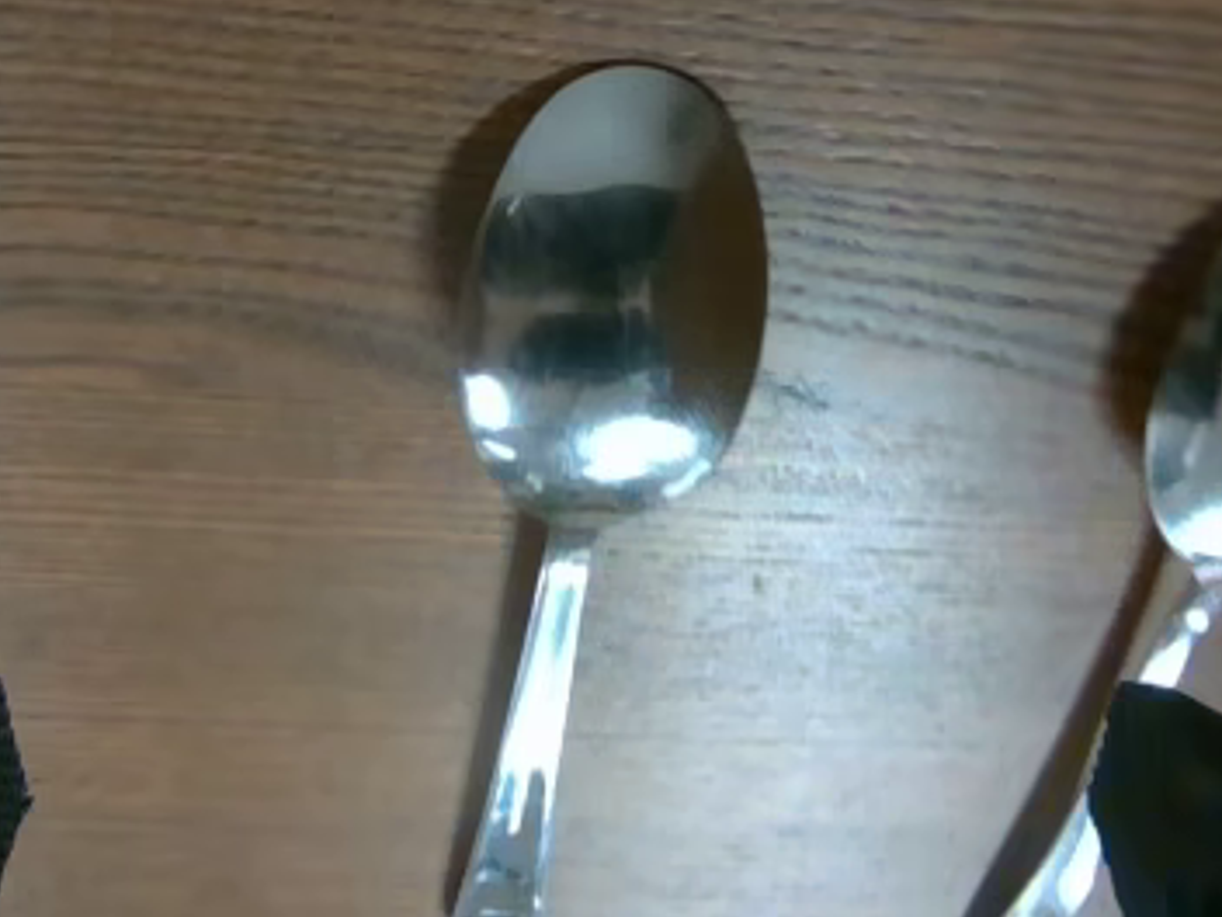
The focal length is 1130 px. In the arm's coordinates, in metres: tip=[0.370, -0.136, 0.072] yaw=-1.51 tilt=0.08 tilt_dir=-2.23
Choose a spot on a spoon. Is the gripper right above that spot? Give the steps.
Spoon: pixel (612, 290)
Where the gripper would land: (516, 331)
Offset right in the image ~ 0.013 m
Offset up in the image ~ 0.005 m
Image right, in the arm's axes = (cos(yaw), sin(yaw)) = (cos(-1.51), sin(-1.51)) = (0.061, -0.998)
Image up, in the arm's axes = (-sin(yaw), cos(yaw)) = (0.998, 0.061)
Move = offset right * image right + offset up * image up = 0.013 * (0.061, -0.998) + 0.005 * (0.998, 0.061) = (0.006, -0.013) m
New position = tip + move = (0.370, -0.136) + (0.006, -0.013) = (0.376, -0.149) m
Distance to move = sqrt(0.006**2 + (-0.013)**2) = 0.014 m
Lined up (within 0.02 m)? 0.014 < 0.02, so yes
